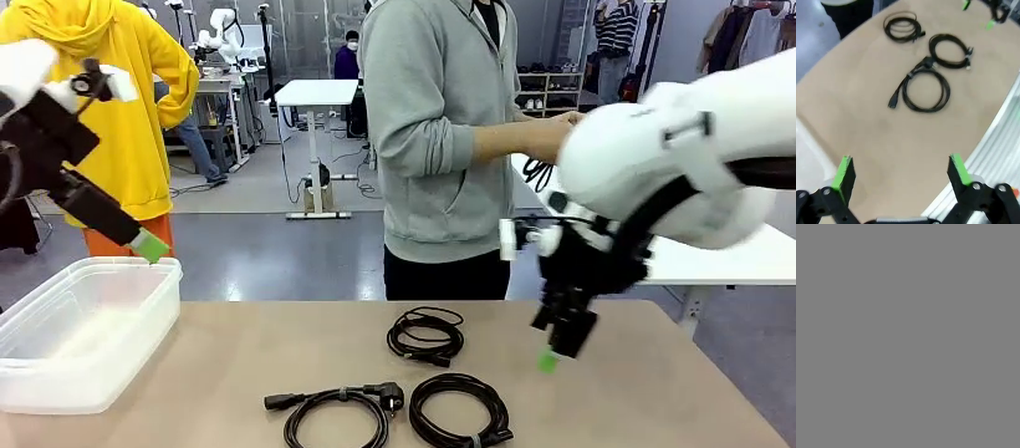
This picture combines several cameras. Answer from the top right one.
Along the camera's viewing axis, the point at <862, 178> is 0.449 m out.
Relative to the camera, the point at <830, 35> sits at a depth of 1.619 m.
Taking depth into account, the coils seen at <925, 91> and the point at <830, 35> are 1.627 m apart.
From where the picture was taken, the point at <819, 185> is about 0.426 m away.
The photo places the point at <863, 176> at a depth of 0.450 m.
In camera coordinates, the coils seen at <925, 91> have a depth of 0.529 m.
